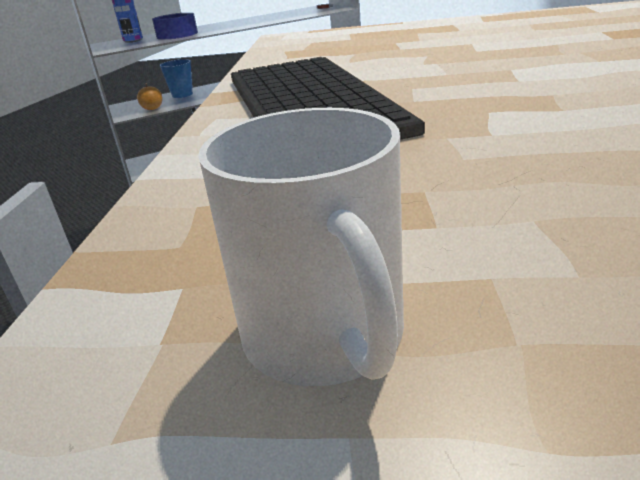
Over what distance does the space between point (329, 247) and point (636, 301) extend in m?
0.16

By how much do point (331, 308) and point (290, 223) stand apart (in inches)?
1.61

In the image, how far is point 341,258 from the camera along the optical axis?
0.640ft

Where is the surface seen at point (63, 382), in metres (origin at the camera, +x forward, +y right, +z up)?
(0.243, -0.118, -0.066)

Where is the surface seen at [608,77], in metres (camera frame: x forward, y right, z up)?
(0.554, 0.302, 0.170)

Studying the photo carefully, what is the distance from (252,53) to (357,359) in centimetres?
73.8

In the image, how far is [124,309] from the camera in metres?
0.29

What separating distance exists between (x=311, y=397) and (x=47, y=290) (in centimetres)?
18.4

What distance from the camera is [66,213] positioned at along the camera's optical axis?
212.7cm

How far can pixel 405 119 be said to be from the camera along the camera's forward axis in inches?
18.16

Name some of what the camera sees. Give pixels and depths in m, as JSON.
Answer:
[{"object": "mug", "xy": [300, 247], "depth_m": 0.190}]

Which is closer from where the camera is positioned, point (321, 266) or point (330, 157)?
point (321, 266)

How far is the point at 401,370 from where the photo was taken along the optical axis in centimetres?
22.9

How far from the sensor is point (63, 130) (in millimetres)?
3111

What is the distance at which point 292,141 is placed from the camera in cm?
24.9

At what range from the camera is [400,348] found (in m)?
0.24

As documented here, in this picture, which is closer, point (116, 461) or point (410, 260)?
point (116, 461)

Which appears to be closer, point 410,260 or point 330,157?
point 330,157
